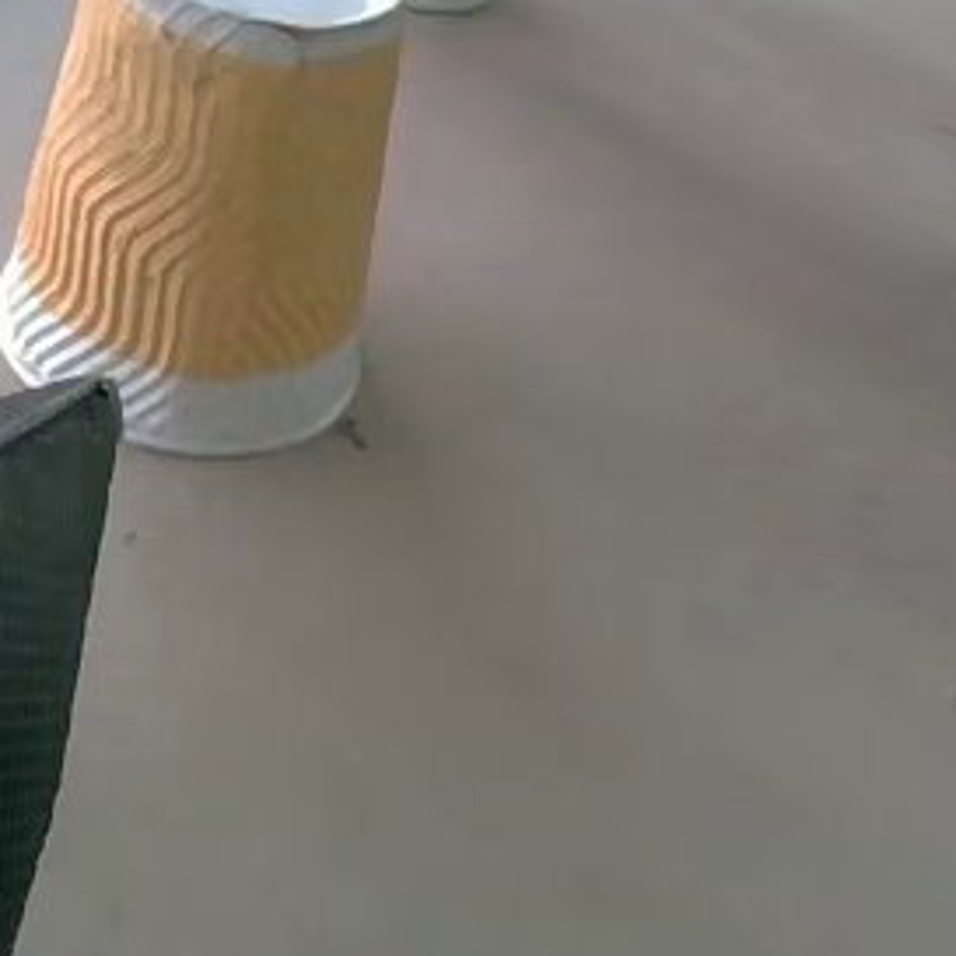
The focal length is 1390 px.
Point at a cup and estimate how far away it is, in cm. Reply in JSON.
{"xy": [187, 260], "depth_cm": 22.8}
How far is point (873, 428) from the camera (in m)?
0.312
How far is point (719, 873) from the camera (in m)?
0.211
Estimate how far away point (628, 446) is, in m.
0.285
